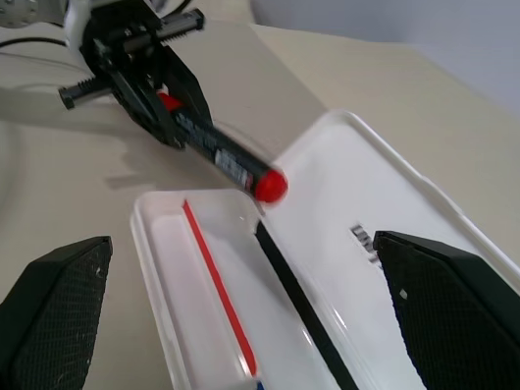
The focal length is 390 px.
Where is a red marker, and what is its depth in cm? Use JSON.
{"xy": [254, 176], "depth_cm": 22.7}
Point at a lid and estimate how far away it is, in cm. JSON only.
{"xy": [352, 188], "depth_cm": 23.3}
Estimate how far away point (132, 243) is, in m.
0.274
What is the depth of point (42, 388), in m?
0.063
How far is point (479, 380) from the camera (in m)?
0.064
